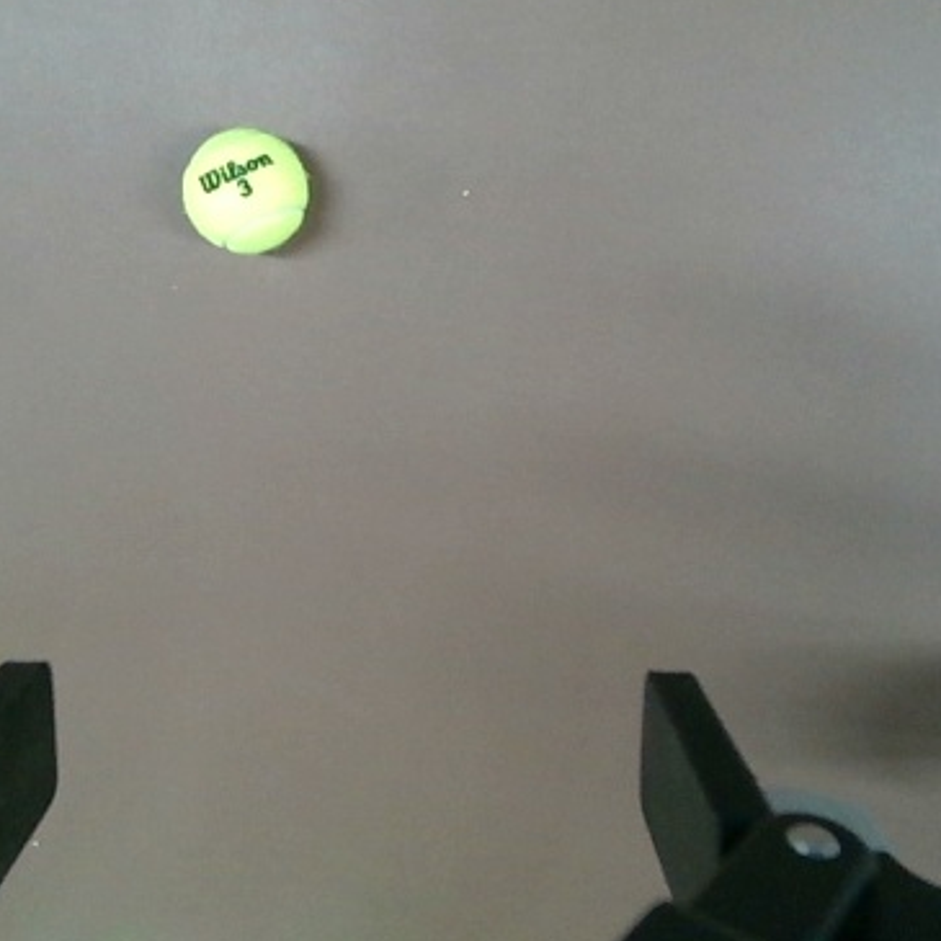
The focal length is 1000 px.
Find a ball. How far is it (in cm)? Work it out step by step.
Position in the image: (246, 176)
Edges: (184, 192), (308, 192)
Size in pixels = 308 - 184 = 124 px
Actual size ≈ 6.7 cm
Depth = focal length · actual size / size in pixels = 1000 · 6.7 / 124 = 54.0 cm
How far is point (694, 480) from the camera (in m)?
0.606
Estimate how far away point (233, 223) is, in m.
0.540
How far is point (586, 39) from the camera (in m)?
0.565
